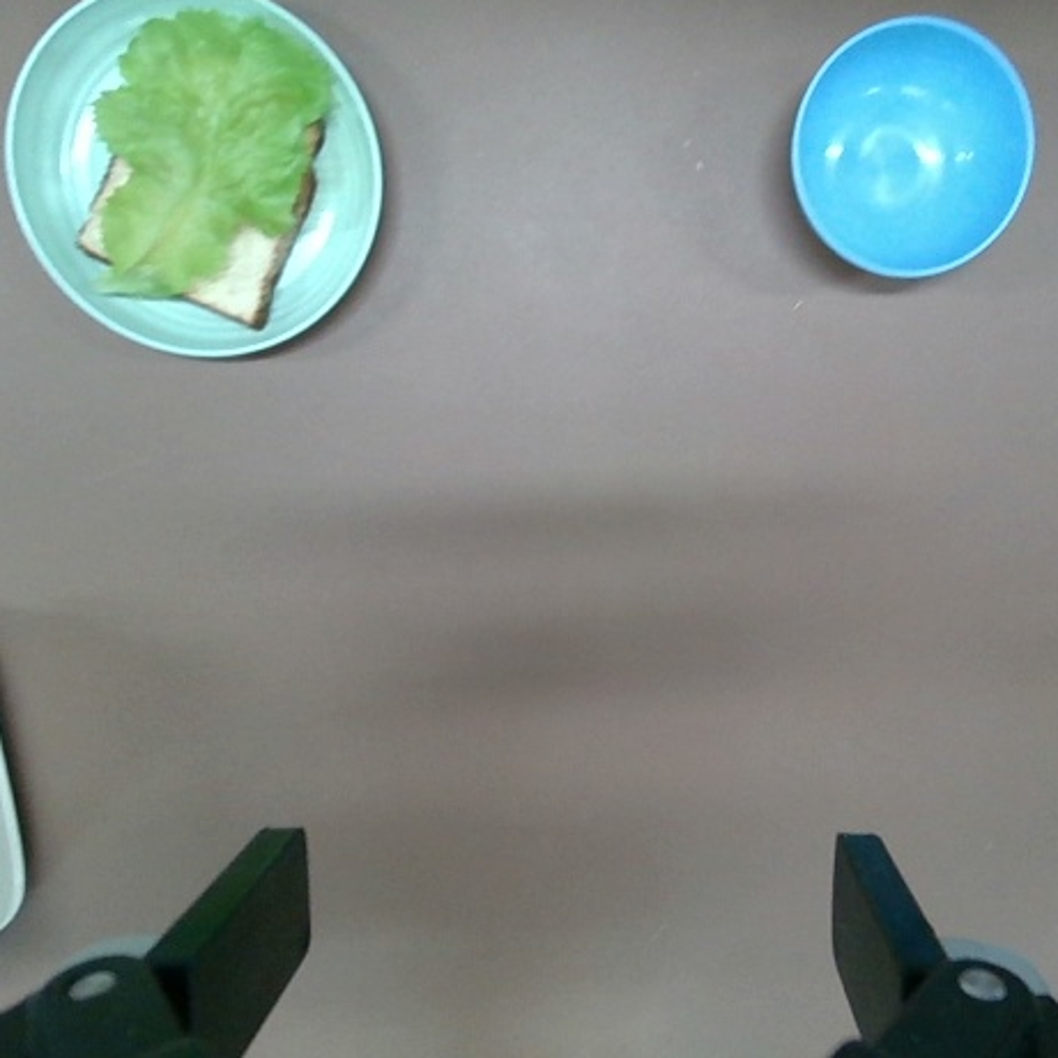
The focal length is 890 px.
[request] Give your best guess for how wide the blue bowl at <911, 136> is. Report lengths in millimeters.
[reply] It's about 135 millimeters across.
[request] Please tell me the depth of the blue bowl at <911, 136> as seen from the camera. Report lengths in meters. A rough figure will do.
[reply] Depth: 0.52 meters.
